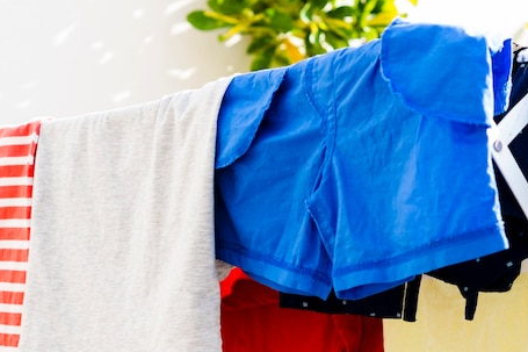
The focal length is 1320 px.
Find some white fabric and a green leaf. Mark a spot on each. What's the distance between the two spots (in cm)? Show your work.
White fabric: at (127, 241), depth ≈ 142.2 cm
Green leaf: at (205, 21), depth ≈ 224.4 cm
Difference in the image plane ≈ 37.8 cm
Depth difference = 224.4 - 142.2 = 82.2 cm
Distance = sqrt(difference in the image plane^2 + depth difference^2) = sqrt(37.8^2 + 82.2^2) = 90.5 cm
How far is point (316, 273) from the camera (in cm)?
130.2
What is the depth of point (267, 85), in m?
1.339
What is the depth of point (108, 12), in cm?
228.4
